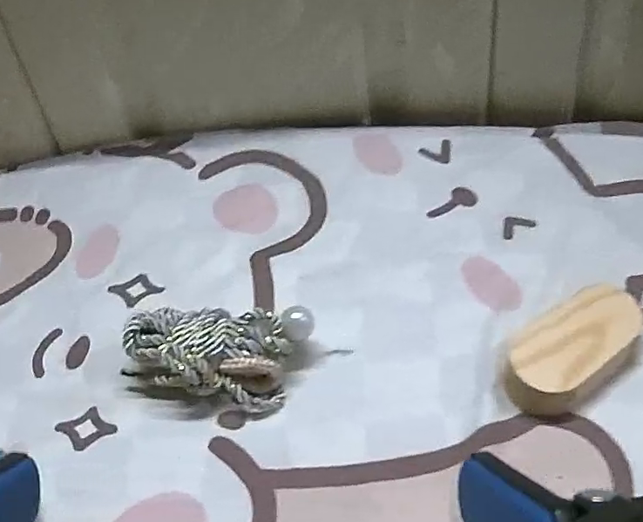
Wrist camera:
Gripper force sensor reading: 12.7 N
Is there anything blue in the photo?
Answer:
Yes, at the bottom edge.
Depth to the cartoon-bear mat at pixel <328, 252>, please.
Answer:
~407 mm
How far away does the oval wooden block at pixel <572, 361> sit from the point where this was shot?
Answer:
~312 mm
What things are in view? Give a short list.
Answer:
Braided cord knot with a bead, oval wooden block, white cartoon-print cloth, blue and black gripper fingers
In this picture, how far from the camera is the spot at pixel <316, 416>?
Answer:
~325 mm
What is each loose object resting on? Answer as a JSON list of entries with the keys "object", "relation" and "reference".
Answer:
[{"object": "braided cord knot", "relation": "on", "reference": "white printed cloth"}, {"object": "oval wooden block", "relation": "on", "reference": "white printed cloth"}]
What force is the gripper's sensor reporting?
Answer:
The gripper's force sensor reads 12.7 N.
